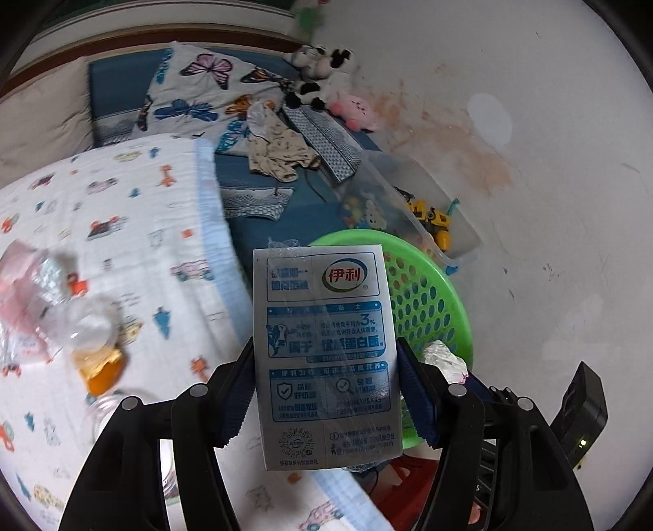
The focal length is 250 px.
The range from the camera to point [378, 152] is 73 centimeters.
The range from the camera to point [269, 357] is 10 centimeters.
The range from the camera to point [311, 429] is 9 centimeters.
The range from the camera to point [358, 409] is 10 centimeters.
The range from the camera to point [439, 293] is 34 centimeters.
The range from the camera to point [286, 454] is 9 centimeters.
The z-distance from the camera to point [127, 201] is 24 centimeters.
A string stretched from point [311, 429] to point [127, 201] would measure 33 centimeters.
